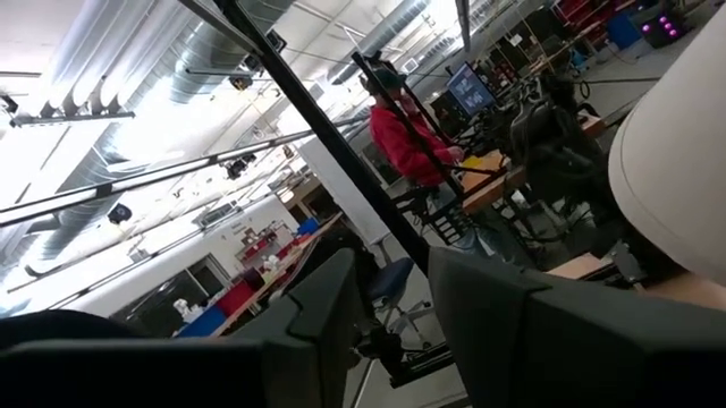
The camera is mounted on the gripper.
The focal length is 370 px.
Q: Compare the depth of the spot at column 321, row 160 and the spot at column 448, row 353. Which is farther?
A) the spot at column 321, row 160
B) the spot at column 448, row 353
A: A)
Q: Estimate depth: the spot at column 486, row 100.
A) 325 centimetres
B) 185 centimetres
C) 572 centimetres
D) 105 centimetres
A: A)
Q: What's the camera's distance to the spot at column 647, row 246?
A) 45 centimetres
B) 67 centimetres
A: B)
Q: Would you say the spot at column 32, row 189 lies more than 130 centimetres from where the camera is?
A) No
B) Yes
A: B)
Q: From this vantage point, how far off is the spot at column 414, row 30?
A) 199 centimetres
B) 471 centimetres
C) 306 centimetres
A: B)
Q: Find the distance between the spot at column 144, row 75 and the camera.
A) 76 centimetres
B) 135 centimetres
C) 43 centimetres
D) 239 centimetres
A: D)
